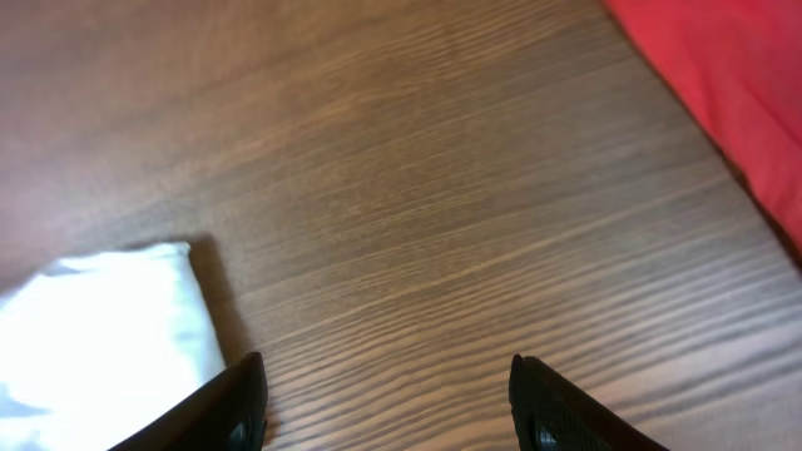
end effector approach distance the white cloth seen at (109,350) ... 12 centimetres
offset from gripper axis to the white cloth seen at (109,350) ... left by 17 centimetres; down by 10 centimetres
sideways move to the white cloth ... left by 17 centimetres
